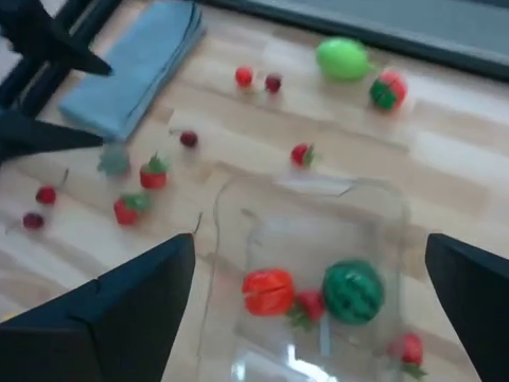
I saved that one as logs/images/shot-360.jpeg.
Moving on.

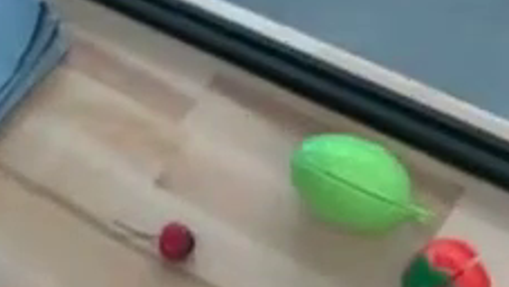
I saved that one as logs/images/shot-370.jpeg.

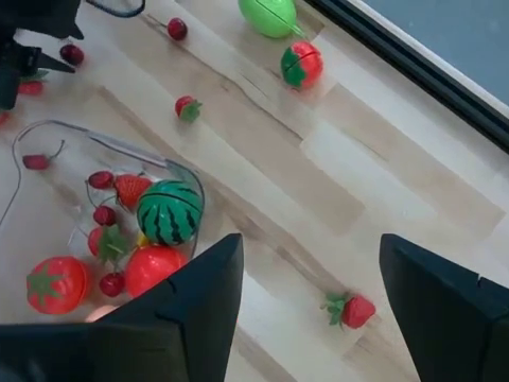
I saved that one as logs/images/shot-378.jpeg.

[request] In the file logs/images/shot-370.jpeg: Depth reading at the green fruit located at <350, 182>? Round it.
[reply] 39 centimeters
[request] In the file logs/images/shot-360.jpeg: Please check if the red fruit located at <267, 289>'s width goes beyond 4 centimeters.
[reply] yes
